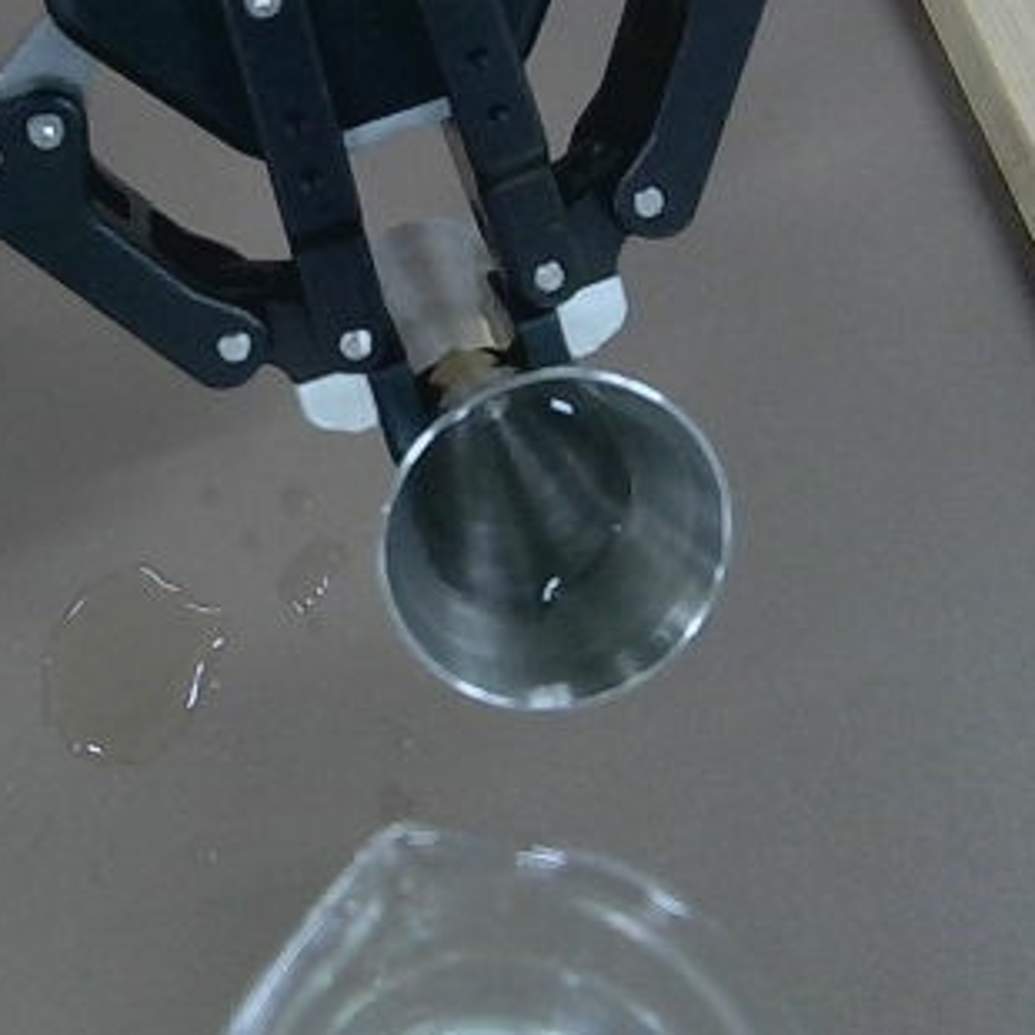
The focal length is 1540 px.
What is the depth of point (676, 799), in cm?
37.0
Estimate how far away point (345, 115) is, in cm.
22.3
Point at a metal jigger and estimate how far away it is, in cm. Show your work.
Position in the image: (559, 522)
Opposite edges: (403, 466), (720, 470)
Apparent size = √((720 − 403)² + (470 − 466)²) = 317 px
Real size ≈ 4.7 cm
Distance = focal length × real size ÷ apparent size = 1540 × 4.7 ÷ 317 = 22.8 cm
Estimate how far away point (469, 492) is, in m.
0.235
